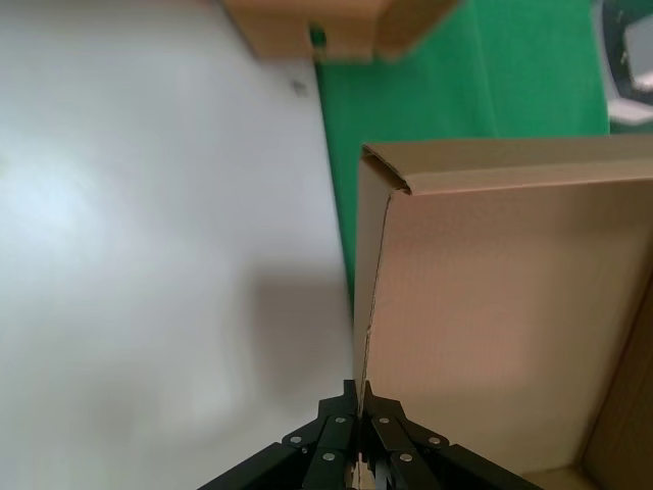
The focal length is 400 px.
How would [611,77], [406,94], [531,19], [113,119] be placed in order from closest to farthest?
1. [113,119]
2. [406,94]
3. [531,19]
4. [611,77]

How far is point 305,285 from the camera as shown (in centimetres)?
34.2

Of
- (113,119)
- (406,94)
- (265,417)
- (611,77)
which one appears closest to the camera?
(113,119)

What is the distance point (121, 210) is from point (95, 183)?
0.024 meters

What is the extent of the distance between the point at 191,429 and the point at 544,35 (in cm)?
69.9

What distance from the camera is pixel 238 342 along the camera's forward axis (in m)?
0.304

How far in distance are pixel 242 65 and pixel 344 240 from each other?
172 mm

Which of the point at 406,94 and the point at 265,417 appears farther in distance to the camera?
the point at 406,94

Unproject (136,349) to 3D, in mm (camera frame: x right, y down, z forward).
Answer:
(-129, 68, 266)

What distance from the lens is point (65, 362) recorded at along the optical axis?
0.245 meters

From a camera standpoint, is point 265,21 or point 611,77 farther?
point 611,77

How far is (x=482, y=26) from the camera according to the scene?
523 mm

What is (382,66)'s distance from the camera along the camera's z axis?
16.43 inches

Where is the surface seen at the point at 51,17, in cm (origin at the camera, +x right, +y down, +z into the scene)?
(-18.0, -14.9, 25.7)

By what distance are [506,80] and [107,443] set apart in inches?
23.40

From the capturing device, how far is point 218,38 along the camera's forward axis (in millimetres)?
319

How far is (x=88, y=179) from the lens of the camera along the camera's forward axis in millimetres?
260

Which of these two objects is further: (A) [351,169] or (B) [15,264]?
(A) [351,169]

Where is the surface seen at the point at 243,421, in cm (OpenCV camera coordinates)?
(-6.4, 13.0, 29.9)

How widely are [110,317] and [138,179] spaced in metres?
0.096

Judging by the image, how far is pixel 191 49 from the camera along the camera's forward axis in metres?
0.305

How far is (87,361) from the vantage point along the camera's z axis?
0.251 m

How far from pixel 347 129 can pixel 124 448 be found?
31.3 centimetres
